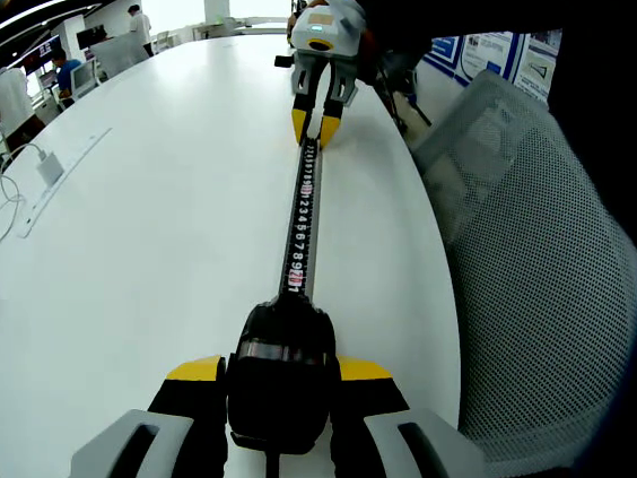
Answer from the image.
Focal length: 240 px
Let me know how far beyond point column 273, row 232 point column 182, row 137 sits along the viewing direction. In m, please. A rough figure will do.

0.08 meters

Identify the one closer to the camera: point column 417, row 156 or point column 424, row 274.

point column 424, row 274

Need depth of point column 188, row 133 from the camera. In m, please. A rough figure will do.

0.31 meters

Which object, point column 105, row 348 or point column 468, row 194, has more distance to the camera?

point column 468, row 194

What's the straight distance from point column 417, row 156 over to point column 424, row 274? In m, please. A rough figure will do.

0.22 meters

